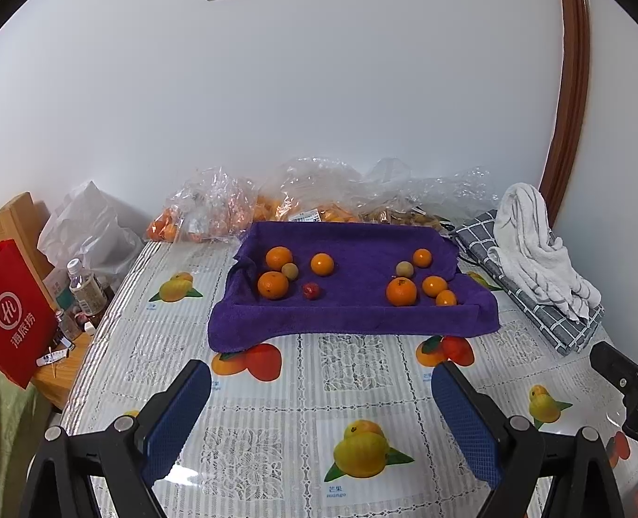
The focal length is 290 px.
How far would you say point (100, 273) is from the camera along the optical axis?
0.484 metres

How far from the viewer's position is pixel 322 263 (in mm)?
420

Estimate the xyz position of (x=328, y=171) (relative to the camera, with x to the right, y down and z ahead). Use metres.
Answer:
(0.017, -0.167, 0.531)

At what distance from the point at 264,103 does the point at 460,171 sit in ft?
1.450

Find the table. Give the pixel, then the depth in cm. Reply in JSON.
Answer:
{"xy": [372, 408], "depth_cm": 26.7}

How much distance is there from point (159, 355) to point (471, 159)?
0.696 meters

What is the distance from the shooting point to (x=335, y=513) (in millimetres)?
174

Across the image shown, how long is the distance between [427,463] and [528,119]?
0.733 metres

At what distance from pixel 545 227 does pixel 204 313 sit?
1.835 ft

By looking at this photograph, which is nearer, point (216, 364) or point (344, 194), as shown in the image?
point (216, 364)

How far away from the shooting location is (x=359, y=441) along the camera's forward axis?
0.767 ft

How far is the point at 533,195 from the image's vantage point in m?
0.408

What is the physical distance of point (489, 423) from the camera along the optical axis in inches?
2.49

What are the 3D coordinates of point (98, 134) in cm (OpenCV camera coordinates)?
(-51.0, -30.6, 47.6)

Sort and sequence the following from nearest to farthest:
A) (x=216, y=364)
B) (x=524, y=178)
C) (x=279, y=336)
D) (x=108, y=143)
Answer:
(x=216, y=364)
(x=279, y=336)
(x=108, y=143)
(x=524, y=178)

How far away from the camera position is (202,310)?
36.9cm

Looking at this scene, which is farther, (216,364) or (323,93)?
(323,93)

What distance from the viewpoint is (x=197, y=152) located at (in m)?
0.540
